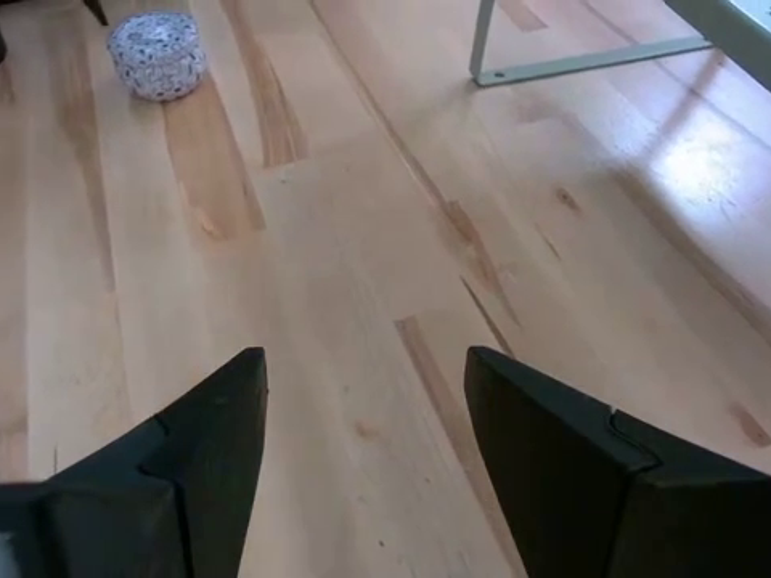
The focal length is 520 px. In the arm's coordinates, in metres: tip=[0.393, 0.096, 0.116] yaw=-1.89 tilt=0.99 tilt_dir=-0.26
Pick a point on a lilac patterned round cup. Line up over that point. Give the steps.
Lilac patterned round cup: at (155, 47)
Where the gripper would land: (383, 512)
Offset right in the image ≈ -0.132 m
Offset up in the image ≈ 0.275 m
Image right, in the arm's axes = (cos(yaw), sin(yaw)) = (cos(-1.89), sin(-1.89)) = (-0.314, -0.949)
Image up, in the arm's axes = (-sin(yaw), cos(yaw)) = (0.949, -0.314)
Move = offset right × image right + offset up × image up = -0.132 × (-0.314, -0.949) + 0.275 × (0.949, -0.314) = (0.302, 0.039) m
Target = tip + move = (0.393, 0.096) + (0.302, 0.039) = (0.695, 0.135) m
Length of the move = √(0.302² + 0.039²) = 0.305 m
Already lined up (within 0.02 m)? 0.305 ≥ 0.02, so no
